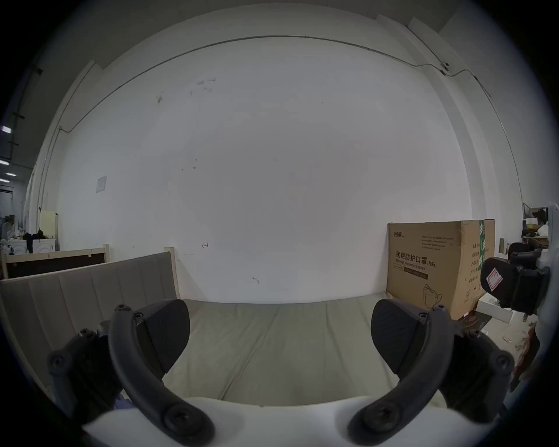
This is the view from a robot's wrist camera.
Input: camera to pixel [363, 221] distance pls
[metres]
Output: About 1.002 m.
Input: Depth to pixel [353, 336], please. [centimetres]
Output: About 56.6 cm.
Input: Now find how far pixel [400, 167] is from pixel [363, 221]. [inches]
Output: About 21.5 in.
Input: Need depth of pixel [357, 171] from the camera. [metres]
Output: About 1.008 m.
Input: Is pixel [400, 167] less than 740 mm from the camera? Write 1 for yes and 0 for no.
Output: 0
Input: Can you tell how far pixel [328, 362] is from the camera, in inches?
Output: About 17.1 in.
